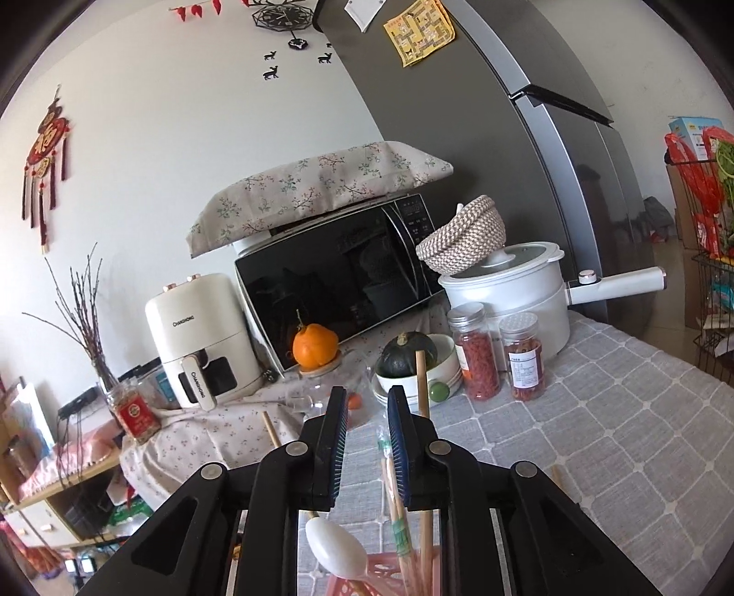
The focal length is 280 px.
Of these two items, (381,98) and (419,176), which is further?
(381,98)

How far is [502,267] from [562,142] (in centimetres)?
32.7

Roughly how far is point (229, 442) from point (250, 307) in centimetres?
28.0

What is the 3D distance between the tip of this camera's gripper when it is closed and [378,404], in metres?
0.404

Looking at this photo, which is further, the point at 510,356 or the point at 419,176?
the point at 419,176

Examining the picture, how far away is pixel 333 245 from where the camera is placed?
55.2 cm

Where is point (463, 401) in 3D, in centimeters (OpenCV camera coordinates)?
(15.1, 12.7, 42.5)

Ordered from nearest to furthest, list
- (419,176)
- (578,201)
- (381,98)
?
(578,201) < (419,176) < (381,98)

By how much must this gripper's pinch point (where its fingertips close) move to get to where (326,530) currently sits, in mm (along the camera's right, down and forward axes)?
(-29, 98, 16)

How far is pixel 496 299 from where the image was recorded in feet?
1.265

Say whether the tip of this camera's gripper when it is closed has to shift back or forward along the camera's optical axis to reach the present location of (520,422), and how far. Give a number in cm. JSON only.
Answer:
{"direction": "forward", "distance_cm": 19.7}

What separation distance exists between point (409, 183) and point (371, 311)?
0.299 meters

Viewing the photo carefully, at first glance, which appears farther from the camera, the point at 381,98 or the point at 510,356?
the point at 381,98

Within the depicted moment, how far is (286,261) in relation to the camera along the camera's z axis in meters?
0.517

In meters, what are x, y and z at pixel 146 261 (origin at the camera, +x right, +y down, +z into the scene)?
(-0.684, -0.188, 0.653)

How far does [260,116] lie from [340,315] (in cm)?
77.6

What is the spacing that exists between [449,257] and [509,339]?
6.73 inches

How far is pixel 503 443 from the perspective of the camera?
306mm

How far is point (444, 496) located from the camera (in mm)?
64

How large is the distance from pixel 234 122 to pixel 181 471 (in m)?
1.039

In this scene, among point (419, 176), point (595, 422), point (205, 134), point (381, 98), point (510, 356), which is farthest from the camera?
point (381, 98)

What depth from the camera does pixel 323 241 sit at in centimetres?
54.2

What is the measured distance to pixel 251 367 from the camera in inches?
23.19

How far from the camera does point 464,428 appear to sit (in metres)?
0.366

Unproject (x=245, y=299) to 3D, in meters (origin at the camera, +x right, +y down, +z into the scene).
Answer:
(-0.244, -0.045, 0.519)

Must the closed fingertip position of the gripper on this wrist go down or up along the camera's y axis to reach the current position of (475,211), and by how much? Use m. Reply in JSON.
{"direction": "up", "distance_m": 0.212}

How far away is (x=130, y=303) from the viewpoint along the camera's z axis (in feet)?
2.110
